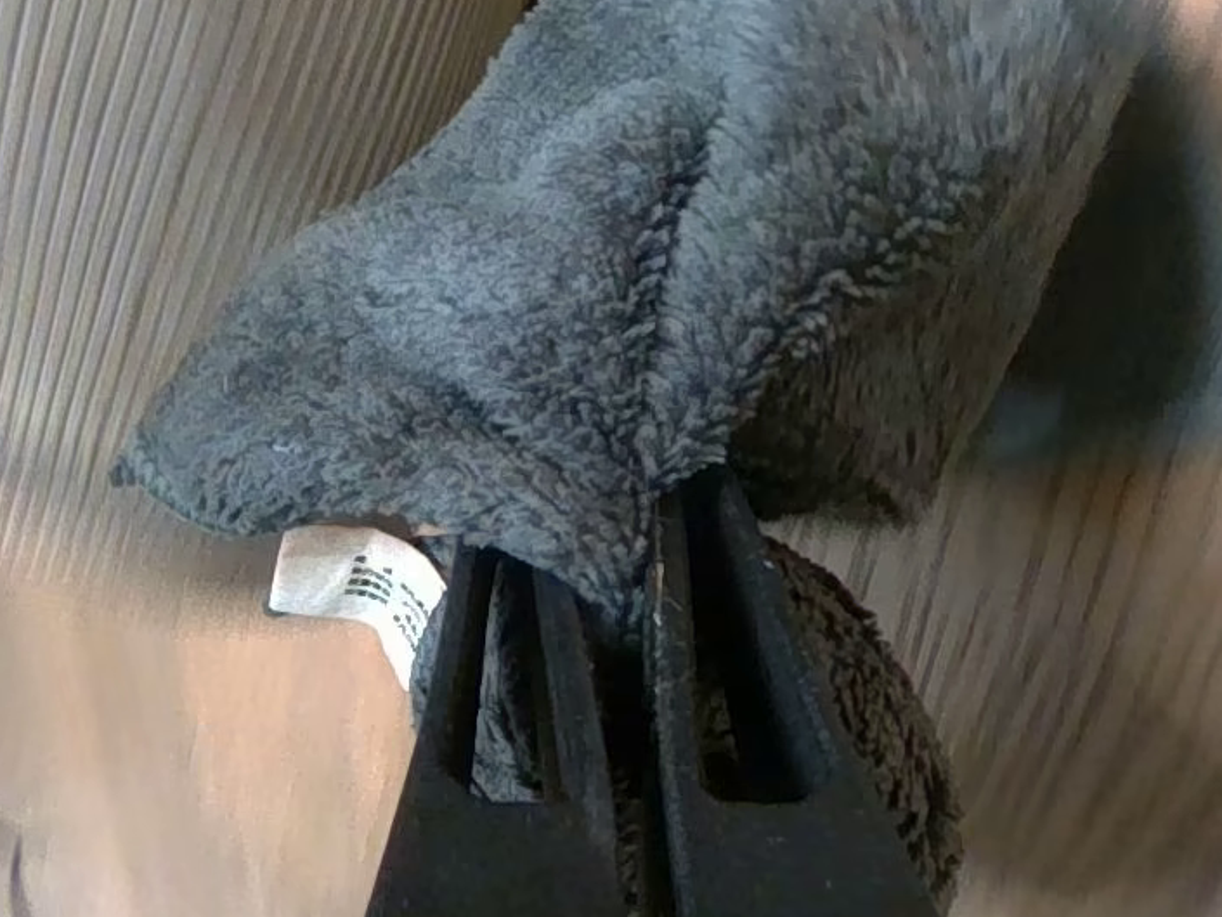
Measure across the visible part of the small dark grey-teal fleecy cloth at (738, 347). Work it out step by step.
Real size ≈ 7.3 cm
Edge pixels: (482, 78), (905, 522)
Size in pixels = √((905 − 482)² + (522 − 78)²) = 613 px
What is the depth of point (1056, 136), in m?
0.124
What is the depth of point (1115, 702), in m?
0.182
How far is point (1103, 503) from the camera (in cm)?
17.5
